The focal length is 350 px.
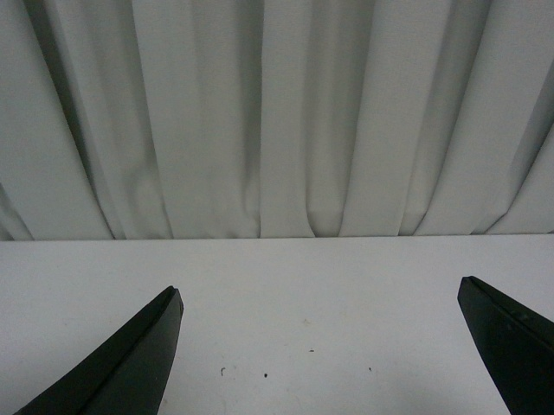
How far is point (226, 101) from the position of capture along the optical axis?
427mm

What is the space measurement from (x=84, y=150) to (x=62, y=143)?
2.9 cm

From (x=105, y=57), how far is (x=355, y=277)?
431mm

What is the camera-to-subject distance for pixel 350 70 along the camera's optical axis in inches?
16.51

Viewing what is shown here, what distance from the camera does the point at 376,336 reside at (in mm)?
411

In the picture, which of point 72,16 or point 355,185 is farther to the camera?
point 355,185

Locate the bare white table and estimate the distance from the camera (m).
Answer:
(286, 295), 0.472 m

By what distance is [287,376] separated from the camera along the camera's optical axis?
366 millimetres

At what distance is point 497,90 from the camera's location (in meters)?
0.41

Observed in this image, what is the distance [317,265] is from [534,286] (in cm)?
30.6

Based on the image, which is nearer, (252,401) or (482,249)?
(252,401)

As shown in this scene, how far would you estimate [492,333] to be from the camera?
8.3 centimetres

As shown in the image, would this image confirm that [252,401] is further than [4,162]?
No

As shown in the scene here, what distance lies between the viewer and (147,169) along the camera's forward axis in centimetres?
49.7

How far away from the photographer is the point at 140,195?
0.53 m

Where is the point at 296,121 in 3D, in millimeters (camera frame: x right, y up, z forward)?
(24, 113, 430)

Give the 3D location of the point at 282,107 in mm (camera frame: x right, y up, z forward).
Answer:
(6, 127, 419)

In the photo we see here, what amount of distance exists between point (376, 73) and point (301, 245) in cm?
28.6
